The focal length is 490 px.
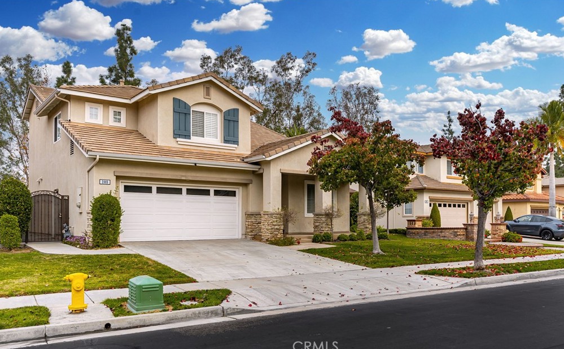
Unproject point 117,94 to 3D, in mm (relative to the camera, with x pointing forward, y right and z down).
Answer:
(21314, -7238, -3508)

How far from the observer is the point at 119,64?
4457cm

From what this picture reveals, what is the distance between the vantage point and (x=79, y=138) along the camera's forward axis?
1795 cm

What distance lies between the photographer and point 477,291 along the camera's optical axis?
11.9 m

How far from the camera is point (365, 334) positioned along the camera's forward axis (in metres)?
7.61

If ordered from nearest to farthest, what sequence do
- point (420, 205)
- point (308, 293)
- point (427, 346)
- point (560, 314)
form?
point (427, 346) < point (560, 314) < point (308, 293) < point (420, 205)

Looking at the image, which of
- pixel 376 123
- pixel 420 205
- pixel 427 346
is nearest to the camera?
pixel 427 346

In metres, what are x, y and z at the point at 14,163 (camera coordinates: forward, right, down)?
(40.32, -22.26, -0.92)

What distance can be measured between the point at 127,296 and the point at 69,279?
1706mm

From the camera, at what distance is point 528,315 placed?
29.5 ft

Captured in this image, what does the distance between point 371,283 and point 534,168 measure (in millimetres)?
5818

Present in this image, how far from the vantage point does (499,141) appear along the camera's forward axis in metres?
13.8

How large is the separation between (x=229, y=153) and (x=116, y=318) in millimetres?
13731

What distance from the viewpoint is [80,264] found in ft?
43.7

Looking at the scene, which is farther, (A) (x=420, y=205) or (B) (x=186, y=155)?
(A) (x=420, y=205)

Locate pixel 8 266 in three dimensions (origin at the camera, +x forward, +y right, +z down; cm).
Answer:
(1272, -719, 242)

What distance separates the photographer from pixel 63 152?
2106cm

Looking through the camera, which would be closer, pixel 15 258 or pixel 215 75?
pixel 15 258

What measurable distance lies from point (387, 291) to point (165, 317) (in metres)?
5.50

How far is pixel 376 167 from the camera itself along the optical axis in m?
16.4

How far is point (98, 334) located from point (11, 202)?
12073 mm

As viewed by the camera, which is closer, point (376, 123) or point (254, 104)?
point (376, 123)

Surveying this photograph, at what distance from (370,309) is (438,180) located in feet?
81.8
